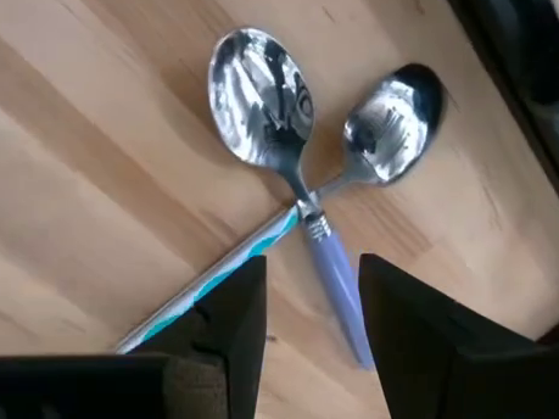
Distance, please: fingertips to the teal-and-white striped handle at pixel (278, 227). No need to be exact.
Around 2 in to the teal-and-white striped handle at pixel (278, 227).
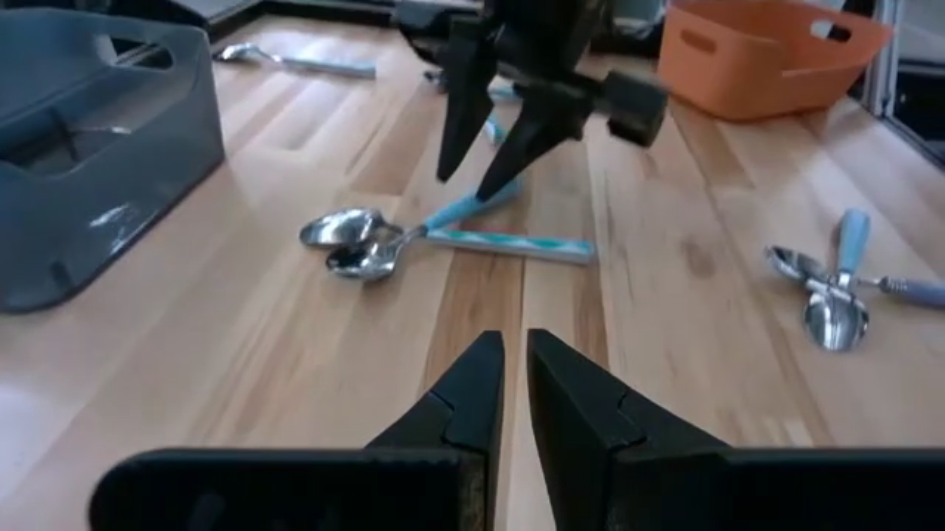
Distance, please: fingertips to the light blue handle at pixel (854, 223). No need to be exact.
Around 13 in to the light blue handle at pixel (854, 223).
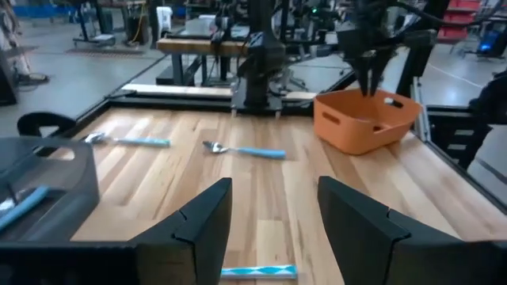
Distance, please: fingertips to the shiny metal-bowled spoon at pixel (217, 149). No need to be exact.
Around 15 in to the shiny metal-bowled spoon at pixel (217, 149).
